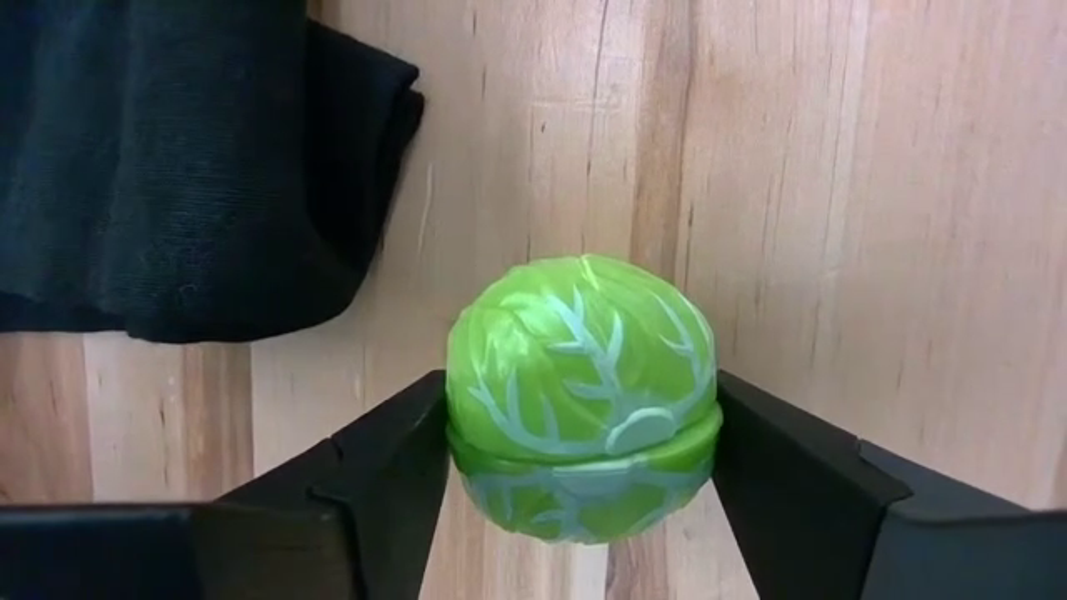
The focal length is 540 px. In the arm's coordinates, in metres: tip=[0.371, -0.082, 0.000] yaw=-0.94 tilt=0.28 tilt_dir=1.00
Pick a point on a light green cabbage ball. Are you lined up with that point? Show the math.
Light green cabbage ball: pixel (584, 410)
Spot straight below the gripper: (586, 399)
Offset right in the image ≈ 0.000 m
Offset up in the image ≈ 0.007 m, ignoring height (the point only appears below the landing spot because of the viewpoint)
Image right, in the arm's axes = (cos(yaw), sin(yaw)) = (cos(-0.94), sin(-0.94)) = (0.590, -0.808)
Image up, in the arm's axes = (-sin(yaw), cos(yaw)) = (0.808, 0.590)
Move = offset right · image right + offset up · image up = 0.000 · (0.590, -0.808) + 0.007 · (0.808, 0.590) = (0.006, 0.004) m
New position = tip + move = (0.371, -0.082) + (0.006, 0.004) = (0.377, -0.078) m
Distance to move = √(0.006² + 0.004²) = 0.007 m
Lined up (within 0.02 m)? 0.007 < 0.02, so yes
